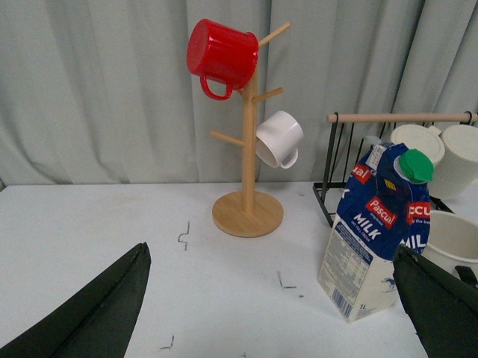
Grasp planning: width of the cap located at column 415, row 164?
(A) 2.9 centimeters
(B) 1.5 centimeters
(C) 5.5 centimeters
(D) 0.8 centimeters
(A)
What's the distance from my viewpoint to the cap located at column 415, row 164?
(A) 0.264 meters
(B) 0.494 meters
(A)
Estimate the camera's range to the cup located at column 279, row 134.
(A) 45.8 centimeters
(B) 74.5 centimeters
(A)
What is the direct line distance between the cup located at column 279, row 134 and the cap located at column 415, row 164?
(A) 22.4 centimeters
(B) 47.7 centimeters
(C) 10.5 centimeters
(A)
